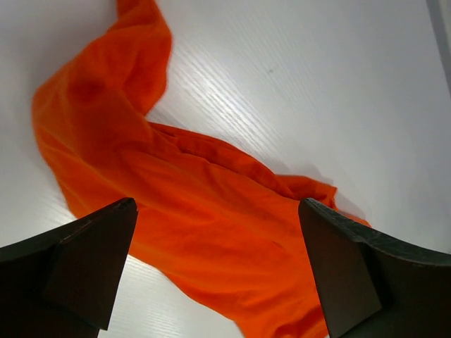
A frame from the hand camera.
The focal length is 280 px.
How far forward must the end effector still travel before its fingertips draw level with the orange cloth seen at (218, 228) (inches)?

Approximately 1.8 in.

